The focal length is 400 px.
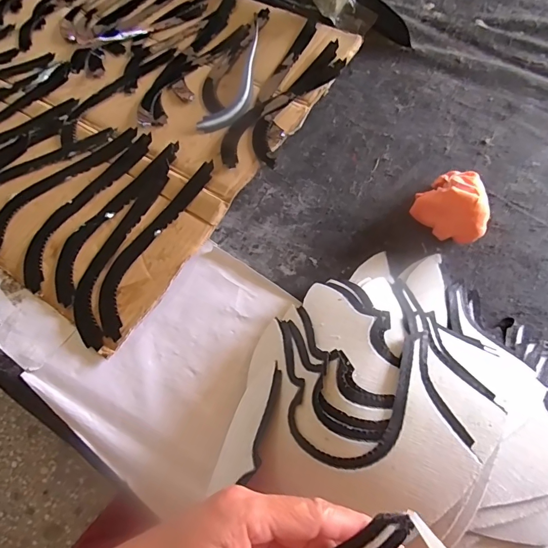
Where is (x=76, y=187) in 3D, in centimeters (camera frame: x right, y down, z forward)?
(-22.2, -9.8, 44.6)

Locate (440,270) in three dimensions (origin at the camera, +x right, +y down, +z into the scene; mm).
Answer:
(158, -4, 377)

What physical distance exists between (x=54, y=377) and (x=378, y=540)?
1.017 feet

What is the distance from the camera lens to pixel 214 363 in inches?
14.15

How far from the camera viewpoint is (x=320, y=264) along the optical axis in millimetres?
391

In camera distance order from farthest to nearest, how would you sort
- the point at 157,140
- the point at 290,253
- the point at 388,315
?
the point at 157,140, the point at 290,253, the point at 388,315

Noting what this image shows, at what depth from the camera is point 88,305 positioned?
388 millimetres

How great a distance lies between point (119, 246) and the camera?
1.338 ft

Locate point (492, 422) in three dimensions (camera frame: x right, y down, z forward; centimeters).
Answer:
(14.0, 9.6, 25.4)

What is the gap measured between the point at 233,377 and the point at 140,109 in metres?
0.338

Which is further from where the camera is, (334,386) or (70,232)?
(70,232)

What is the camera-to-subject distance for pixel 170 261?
0.400 meters

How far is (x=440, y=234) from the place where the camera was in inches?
15.00

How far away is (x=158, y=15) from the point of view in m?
0.567

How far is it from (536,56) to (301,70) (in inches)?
11.51

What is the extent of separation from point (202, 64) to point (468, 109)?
33.6 centimetres

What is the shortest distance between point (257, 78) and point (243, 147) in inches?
4.61

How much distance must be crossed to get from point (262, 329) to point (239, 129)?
24.0cm

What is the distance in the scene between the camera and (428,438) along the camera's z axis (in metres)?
0.252

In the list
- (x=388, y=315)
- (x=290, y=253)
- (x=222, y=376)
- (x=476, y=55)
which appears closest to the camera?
(x=388, y=315)

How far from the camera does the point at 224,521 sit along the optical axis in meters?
0.192

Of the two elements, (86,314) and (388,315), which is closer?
(388,315)

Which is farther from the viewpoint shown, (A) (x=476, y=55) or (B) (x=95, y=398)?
(A) (x=476, y=55)
